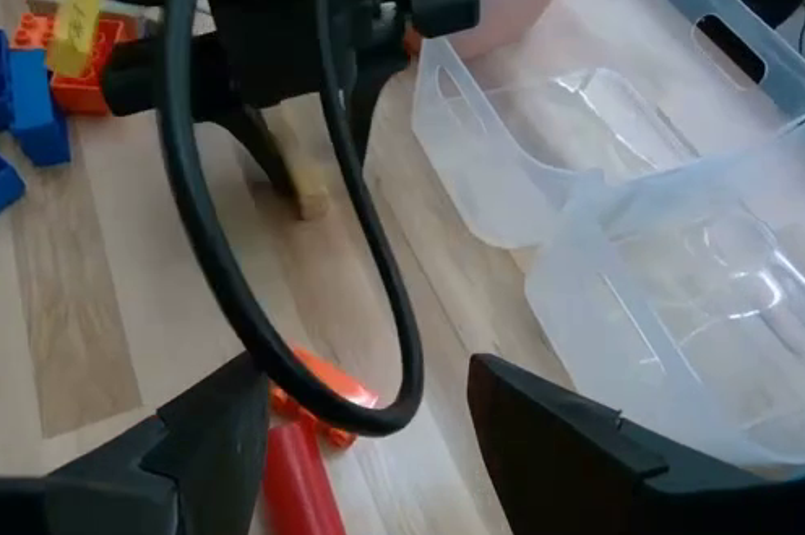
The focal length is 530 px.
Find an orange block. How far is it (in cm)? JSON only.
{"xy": [77, 91], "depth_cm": 32.4}
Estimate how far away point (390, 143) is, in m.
0.348
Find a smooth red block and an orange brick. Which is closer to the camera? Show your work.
Smooth red block: pixel (292, 440), depth ≈ 22.6 cm
Orange brick: pixel (33, 34), depth ≈ 34.5 cm
Comparison: 22.6 < 34.5
Closer: smooth red block
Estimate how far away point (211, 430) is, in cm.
7.0
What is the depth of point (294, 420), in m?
0.244
